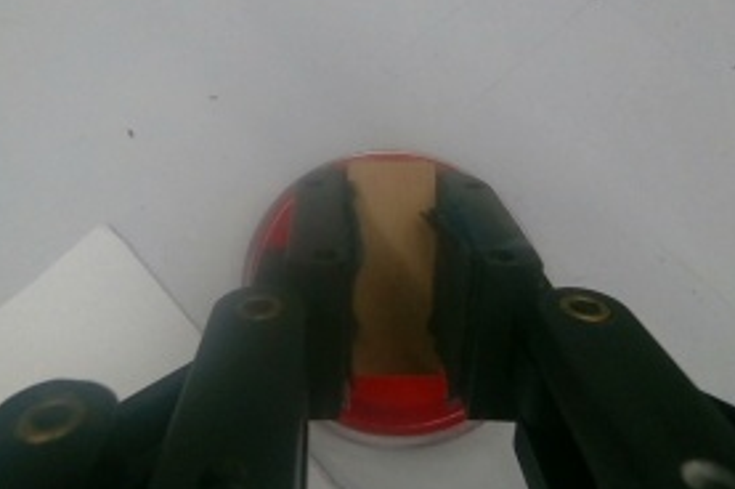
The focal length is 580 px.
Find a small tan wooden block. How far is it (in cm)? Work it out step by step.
Position in the image: (394, 182)
Edges: (391, 159), (396, 372)
Size in the image = sqrt((396 - 391)^2 + (372 - 159)^2) = 213 px
Actual size ≈ 3.5 cm
Depth = focal length * actual size / size in the image = 580 * 3.5 / 213 = 9.5 cm
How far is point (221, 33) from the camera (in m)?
0.202
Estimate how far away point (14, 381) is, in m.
0.154
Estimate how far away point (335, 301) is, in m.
0.077
